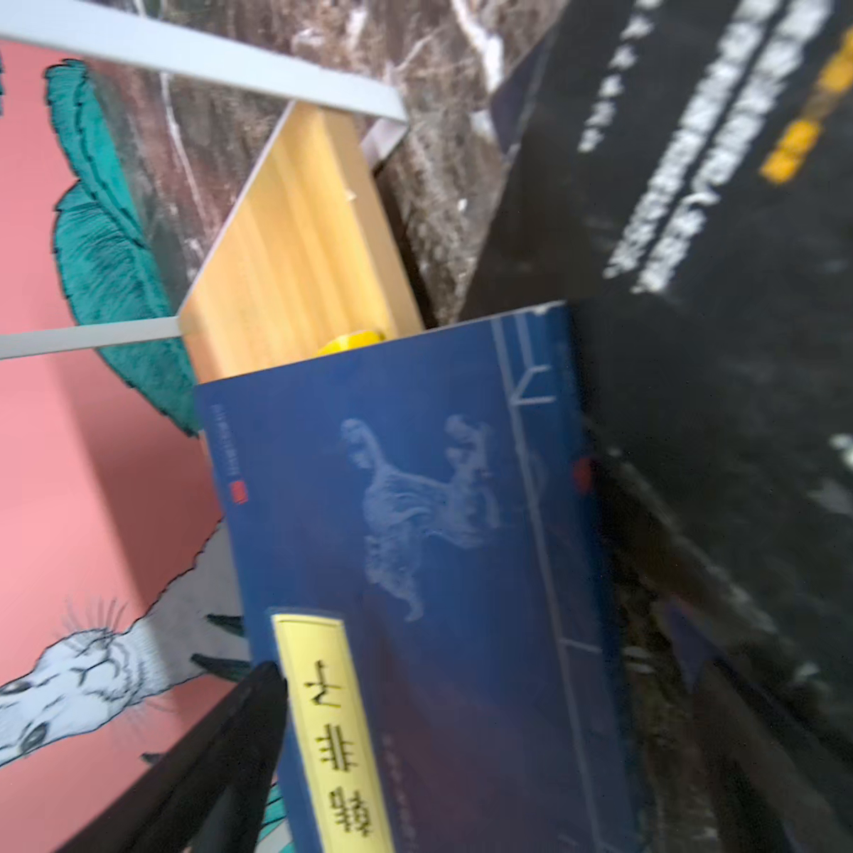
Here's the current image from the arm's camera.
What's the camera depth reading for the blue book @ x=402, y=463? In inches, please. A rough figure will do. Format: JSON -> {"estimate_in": 5}
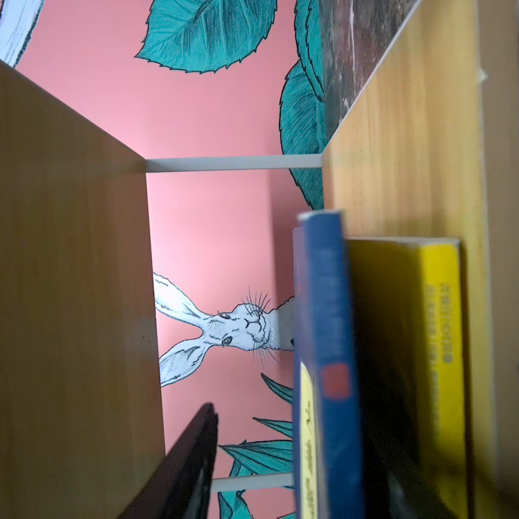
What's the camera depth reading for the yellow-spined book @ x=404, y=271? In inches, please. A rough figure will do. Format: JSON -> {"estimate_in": 3}
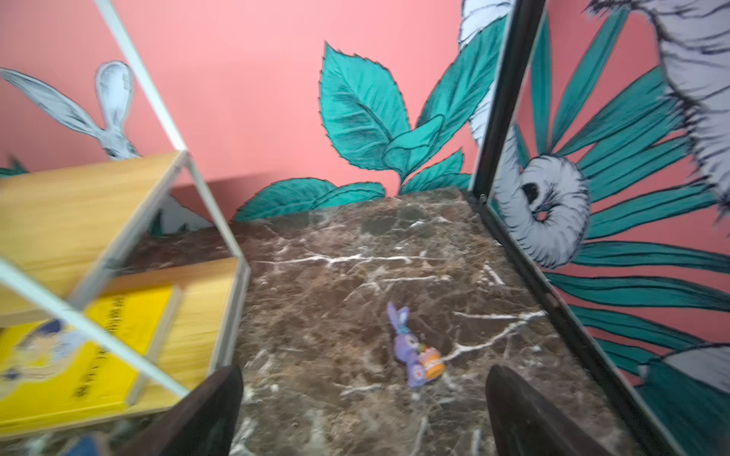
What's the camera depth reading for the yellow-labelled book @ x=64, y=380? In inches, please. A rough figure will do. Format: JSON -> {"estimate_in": 11}
